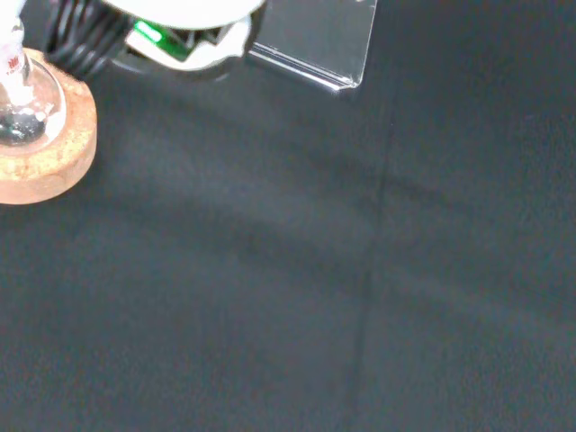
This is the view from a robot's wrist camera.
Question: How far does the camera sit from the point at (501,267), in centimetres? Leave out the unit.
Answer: 38.2

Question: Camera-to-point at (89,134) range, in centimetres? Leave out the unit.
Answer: 28.6

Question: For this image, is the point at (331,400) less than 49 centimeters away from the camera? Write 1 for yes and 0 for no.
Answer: 1

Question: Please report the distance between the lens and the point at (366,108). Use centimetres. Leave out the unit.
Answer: 39.5

